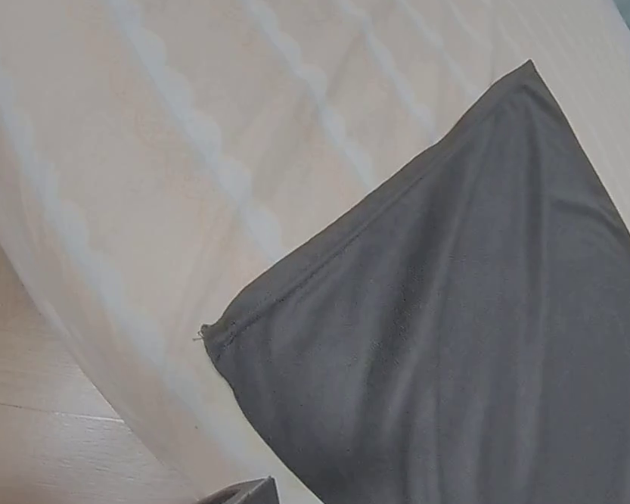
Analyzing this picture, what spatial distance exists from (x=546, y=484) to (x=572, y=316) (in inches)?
5.76

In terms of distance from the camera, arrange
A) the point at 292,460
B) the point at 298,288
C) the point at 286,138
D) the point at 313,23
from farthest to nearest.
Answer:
the point at 313,23
the point at 286,138
the point at 298,288
the point at 292,460

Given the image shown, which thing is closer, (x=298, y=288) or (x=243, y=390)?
(x=243, y=390)

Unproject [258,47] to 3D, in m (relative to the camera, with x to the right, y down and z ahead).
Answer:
(-0.039, -0.121, 0.233)

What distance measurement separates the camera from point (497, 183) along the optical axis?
284 millimetres

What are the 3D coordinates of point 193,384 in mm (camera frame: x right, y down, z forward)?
(-57, 57, 176)

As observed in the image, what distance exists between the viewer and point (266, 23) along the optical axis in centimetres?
24.2

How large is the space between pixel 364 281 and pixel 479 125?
6.93 inches

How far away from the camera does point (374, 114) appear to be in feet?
0.847

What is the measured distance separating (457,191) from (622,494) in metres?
0.321

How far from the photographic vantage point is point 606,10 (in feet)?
2.587

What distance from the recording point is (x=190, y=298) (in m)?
0.183

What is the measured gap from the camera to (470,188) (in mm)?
270

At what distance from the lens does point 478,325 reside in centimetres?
23.5

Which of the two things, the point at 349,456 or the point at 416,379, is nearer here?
the point at 349,456

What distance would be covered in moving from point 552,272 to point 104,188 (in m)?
0.314

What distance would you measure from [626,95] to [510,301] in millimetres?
683

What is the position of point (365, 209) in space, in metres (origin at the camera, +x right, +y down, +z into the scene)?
(0.029, -0.025, 0.231)

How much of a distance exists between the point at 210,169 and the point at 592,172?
40.6 centimetres

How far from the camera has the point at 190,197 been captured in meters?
0.194

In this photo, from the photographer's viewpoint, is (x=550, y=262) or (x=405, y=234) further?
(x=550, y=262)

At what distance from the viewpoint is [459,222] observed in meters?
0.255

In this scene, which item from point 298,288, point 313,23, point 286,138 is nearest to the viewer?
point 298,288
